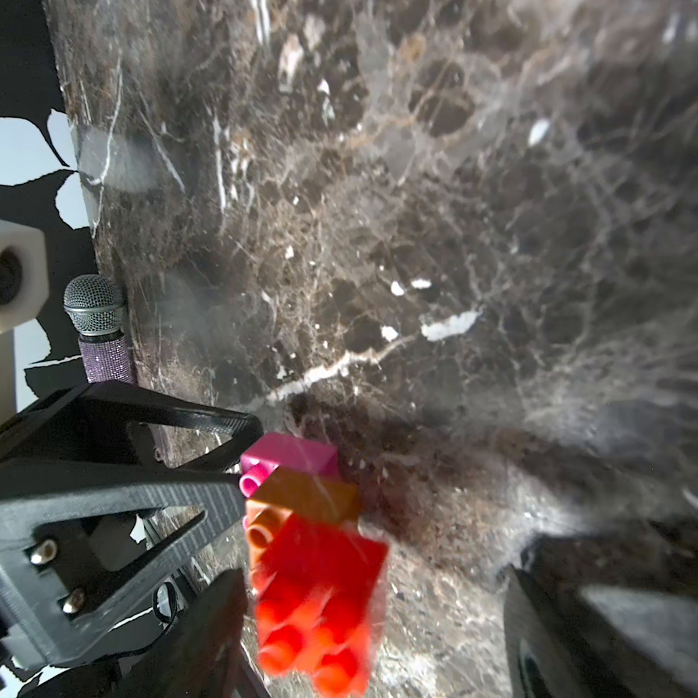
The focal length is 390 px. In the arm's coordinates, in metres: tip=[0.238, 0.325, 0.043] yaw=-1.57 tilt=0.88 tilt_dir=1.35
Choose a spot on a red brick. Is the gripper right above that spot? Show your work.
Red brick: at (319, 591)
Going straight down, the gripper lands at: (455, 523)
Error right in the picture ~ -0.020 m
Error up in the picture ~ -0.017 m
Picture right, in the arm's axes = (cos(yaw), sin(yaw)) = (cos(-1.57), sin(-1.57)) = (0.001, -1.000)
Picture up, in the arm's axes = (-sin(yaw), cos(yaw)) = (1.000, 0.001)
Move = error right * picture right + error up * picture up = -0.020 * (0.001, -1.000) + (-0.017) * (1.000, 0.001) = (-0.017, 0.020) m
Target = tip + move = (0.238, 0.325) + (-0.017, 0.020) = (0.221, 0.345) m
Length of the move = sqrt((-0.017)**2 + 0.020**2) = 0.026 m
Lined up (within 0.02 m)? 0.026 >= 0.02, so no
